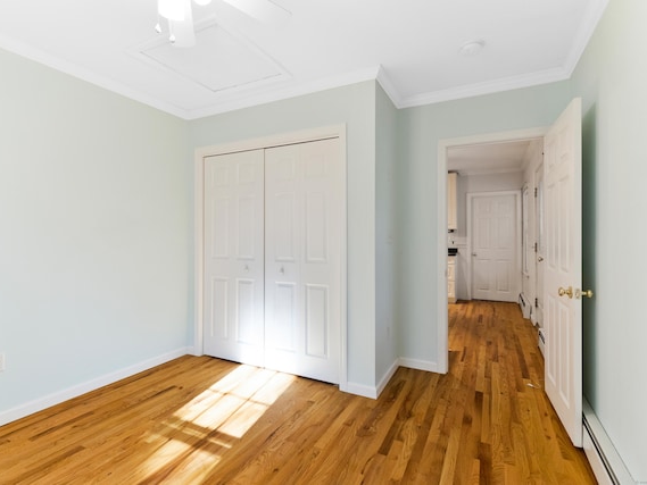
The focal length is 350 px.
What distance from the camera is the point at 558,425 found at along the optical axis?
7.45 ft

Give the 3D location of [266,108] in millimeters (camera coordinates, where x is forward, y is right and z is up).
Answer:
(3124, -519, 1220)

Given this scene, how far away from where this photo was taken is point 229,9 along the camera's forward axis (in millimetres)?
1965

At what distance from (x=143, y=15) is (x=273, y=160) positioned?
139 centimetres

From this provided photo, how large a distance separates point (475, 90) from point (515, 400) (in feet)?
8.19

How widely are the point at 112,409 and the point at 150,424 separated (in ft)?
1.38

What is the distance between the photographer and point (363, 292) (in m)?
2.71

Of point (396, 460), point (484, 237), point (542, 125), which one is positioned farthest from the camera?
point (484, 237)

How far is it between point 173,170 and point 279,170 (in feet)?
3.84

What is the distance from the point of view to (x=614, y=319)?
179 cm

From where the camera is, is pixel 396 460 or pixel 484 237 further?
pixel 484 237

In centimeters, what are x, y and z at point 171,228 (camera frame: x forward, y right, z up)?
(340, -152, 14)

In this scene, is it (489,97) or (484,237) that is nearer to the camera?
(489,97)

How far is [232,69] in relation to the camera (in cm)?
267

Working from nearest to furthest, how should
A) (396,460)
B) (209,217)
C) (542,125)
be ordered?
(396,460)
(542,125)
(209,217)

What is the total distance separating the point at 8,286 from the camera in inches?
87.3

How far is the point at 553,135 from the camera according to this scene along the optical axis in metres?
2.45

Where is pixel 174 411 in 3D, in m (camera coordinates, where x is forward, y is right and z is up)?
(2.40, -1.05, -1.19)

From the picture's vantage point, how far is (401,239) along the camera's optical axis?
330cm

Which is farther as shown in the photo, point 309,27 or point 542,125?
point 542,125

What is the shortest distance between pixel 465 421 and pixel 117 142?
343 cm

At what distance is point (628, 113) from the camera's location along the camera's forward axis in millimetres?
1637

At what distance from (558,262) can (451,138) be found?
1374mm
